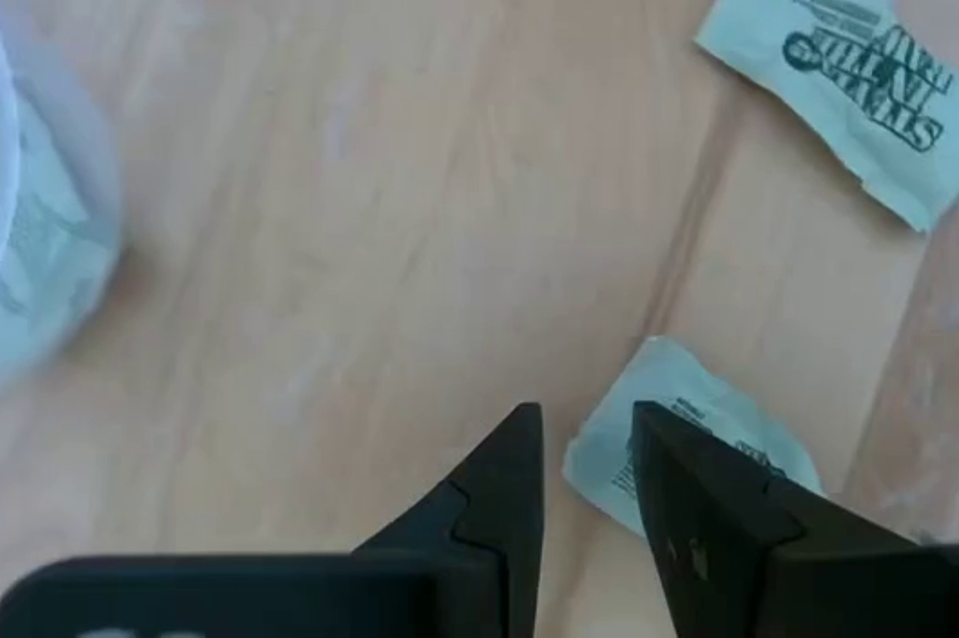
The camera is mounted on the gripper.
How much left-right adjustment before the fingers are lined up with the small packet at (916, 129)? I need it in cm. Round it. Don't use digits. six centimetres right
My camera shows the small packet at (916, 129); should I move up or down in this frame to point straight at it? up
